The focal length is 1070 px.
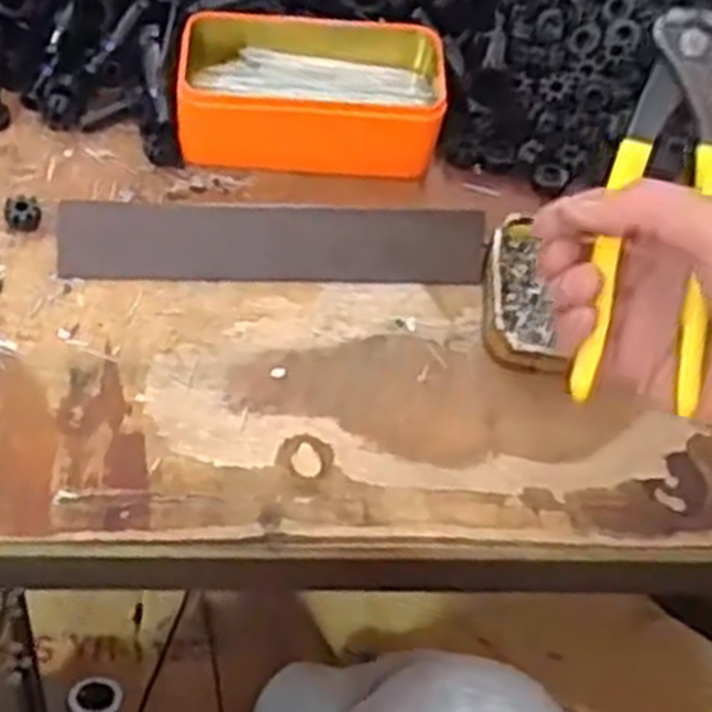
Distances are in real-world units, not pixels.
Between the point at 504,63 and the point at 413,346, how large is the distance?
0.614 feet

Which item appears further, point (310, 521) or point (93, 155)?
point (93, 155)

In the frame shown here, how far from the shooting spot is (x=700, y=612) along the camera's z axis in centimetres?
128.1

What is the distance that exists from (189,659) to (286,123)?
740 millimetres

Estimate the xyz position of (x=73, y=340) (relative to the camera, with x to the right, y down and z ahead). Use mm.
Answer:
(-137, -7, 507)

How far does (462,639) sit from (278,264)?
18.07 inches

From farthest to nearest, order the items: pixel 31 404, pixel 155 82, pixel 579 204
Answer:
1. pixel 155 82
2. pixel 31 404
3. pixel 579 204

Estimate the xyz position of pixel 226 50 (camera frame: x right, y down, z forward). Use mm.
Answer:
(-75, -175, 617)

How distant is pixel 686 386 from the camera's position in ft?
1.380

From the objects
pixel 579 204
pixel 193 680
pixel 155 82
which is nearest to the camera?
pixel 579 204

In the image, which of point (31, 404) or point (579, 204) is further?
point (31, 404)

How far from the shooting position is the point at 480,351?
1.767 ft

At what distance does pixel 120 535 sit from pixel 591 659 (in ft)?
2.185

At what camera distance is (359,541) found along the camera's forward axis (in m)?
0.470

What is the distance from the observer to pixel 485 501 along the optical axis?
1.610ft

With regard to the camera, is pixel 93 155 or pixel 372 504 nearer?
pixel 372 504

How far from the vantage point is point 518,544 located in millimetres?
480

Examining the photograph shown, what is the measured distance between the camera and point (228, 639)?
1157 millimetres

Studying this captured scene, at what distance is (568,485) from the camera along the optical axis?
50.1 centimetres

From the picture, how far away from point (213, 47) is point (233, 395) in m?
0.224

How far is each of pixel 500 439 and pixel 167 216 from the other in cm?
19.7

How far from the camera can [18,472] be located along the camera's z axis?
1.514ft

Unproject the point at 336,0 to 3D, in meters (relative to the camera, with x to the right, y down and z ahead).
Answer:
(-0.013, -0.201, 0.619)
